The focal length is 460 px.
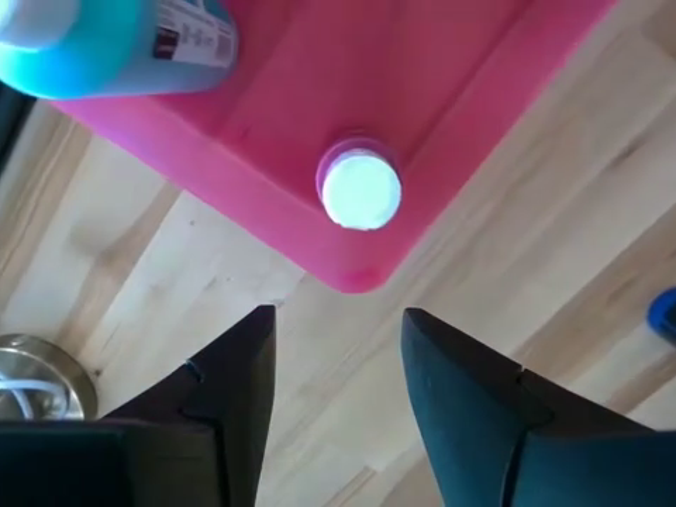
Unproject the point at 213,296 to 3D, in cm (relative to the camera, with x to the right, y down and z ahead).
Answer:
(-7.9, 2.7, 28.2)

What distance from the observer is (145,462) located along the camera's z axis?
0.04m

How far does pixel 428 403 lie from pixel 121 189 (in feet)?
0.76

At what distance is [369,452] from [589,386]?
14.9 cm

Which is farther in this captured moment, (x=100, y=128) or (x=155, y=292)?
(x=155, y=292)

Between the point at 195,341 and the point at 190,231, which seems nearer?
the point at 190,231

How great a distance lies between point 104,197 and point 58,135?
4.3cm

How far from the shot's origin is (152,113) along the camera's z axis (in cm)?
22.3

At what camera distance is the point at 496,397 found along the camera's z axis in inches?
2.64

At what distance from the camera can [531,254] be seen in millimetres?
272

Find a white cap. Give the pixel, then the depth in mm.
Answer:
(359, 190), 157 mm

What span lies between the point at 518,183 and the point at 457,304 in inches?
3.08

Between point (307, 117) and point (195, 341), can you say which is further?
point (195, 341)

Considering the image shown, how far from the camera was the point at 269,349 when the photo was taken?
0.09 m

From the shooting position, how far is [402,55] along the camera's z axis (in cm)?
23.6

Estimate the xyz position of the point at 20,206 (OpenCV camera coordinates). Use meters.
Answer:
(-0.195, -0.029, 0.263)

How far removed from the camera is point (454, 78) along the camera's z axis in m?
0.24

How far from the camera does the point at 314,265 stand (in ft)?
0.67
